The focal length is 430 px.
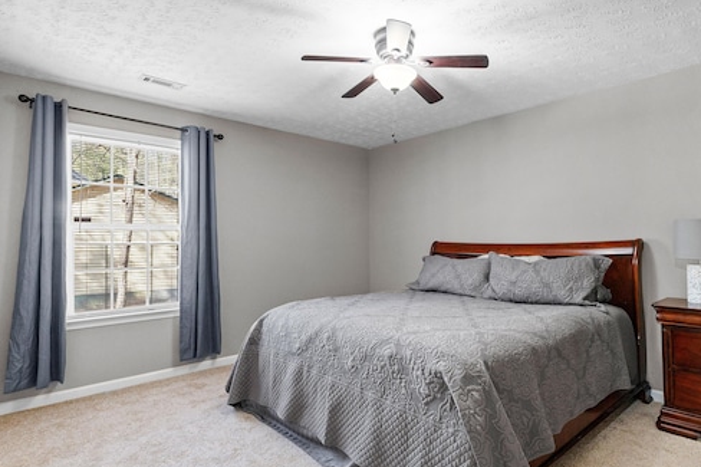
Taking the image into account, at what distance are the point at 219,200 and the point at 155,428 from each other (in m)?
2.14

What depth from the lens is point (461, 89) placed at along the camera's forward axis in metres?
3.43

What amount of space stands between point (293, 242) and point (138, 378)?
1.93 metres

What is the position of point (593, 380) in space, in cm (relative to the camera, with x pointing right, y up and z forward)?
(143, -86, 234)

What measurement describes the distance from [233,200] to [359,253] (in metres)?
1.74

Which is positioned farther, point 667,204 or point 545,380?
point 667,204

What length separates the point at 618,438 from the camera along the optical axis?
237cm

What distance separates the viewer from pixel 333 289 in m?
5.11

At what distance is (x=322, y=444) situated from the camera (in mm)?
2330

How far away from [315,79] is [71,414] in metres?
2.96

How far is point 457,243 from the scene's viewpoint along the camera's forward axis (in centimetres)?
439

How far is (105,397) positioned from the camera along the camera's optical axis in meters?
3.47

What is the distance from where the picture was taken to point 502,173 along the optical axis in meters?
4.04

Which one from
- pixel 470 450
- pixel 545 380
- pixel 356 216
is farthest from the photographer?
pixel 356 216

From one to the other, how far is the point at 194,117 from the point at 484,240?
9.85 ft

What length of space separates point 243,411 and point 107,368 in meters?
1.38

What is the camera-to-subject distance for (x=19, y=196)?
333 centimetres

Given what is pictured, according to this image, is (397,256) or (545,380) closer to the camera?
(545,380)

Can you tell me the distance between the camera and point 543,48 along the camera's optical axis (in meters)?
2.69

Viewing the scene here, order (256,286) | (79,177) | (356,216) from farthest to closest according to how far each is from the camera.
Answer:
(356,216), (256,286), (79,177)

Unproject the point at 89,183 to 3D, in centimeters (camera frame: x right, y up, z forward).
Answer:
(-211, 40, 375)

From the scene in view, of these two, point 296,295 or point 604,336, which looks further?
point 296,295

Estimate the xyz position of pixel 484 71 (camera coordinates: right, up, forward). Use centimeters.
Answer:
(98, 116, 307)
